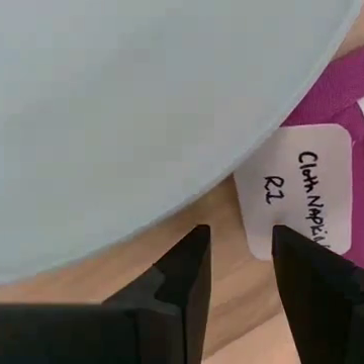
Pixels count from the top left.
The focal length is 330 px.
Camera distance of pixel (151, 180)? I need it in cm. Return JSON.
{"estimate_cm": 9.1}
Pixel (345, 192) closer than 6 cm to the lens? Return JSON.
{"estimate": false}
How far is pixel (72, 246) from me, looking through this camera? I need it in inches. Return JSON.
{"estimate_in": 3.6}
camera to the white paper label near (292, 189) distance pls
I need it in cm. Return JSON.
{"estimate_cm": 10.7}
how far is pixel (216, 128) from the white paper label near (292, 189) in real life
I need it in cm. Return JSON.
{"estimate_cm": 3.7}
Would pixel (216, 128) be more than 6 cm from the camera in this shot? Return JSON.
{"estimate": true}
